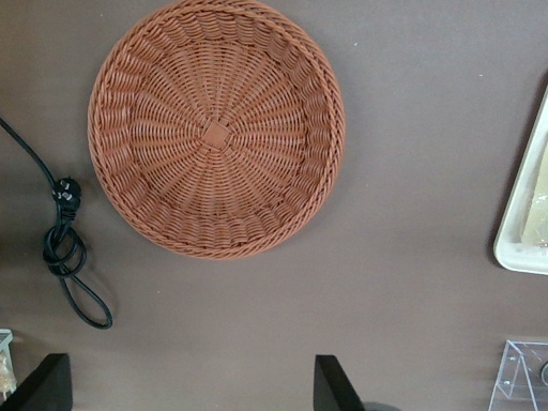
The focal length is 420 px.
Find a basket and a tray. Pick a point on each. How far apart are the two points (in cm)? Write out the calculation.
Basket: pixel (217, 120), depth ≈ 50.2 cm
Tray: pixel (519, 257), depth ≈ 53.5 cm
Difference across the image ≈ 42.6 cm
Depth difference = 53.5 − 50.2 = 3.3 cm
Total distance = √(difference across the image² + depth difference²) = √(42.6² + 3.3²) = 42.7 cm
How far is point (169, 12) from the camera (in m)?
0.433
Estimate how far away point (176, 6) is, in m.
0.431
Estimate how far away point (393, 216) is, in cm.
53.6
